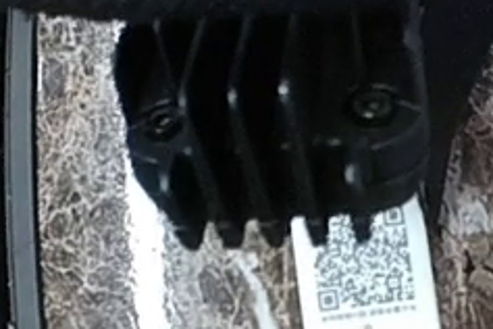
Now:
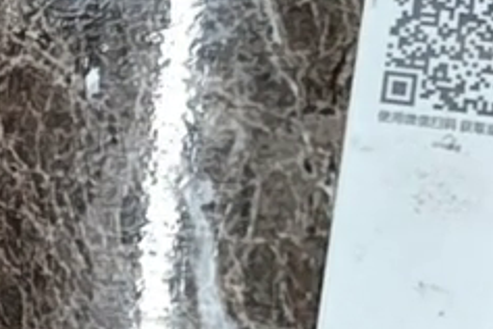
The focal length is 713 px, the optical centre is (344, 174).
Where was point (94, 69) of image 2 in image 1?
hidden
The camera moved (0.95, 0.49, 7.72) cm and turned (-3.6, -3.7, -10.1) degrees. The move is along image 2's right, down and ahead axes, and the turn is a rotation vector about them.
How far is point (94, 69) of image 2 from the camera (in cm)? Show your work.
In image 1: hidden, so can't triangulate
Depth ≈ 13.6 cm
